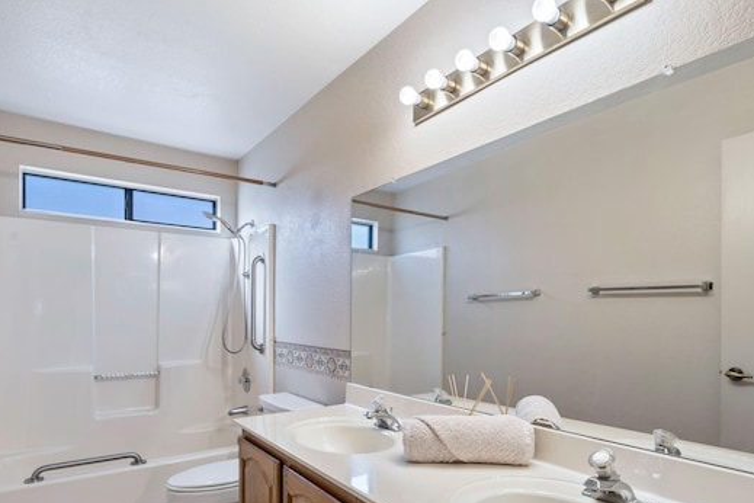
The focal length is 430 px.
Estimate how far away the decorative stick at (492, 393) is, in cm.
148.4
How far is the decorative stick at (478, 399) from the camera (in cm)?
150.4
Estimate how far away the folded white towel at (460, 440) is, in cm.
120.1
